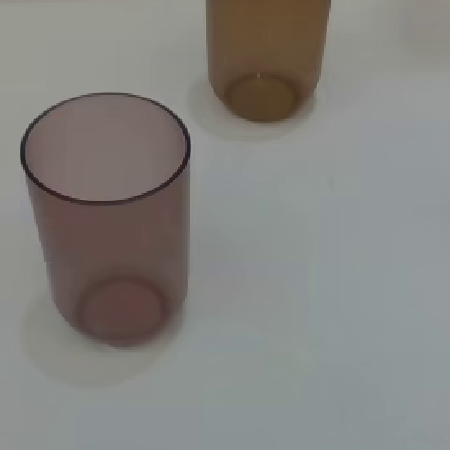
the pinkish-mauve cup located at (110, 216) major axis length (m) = 0.10
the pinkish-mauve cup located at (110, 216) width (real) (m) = 0.06
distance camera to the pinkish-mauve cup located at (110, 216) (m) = 0.38
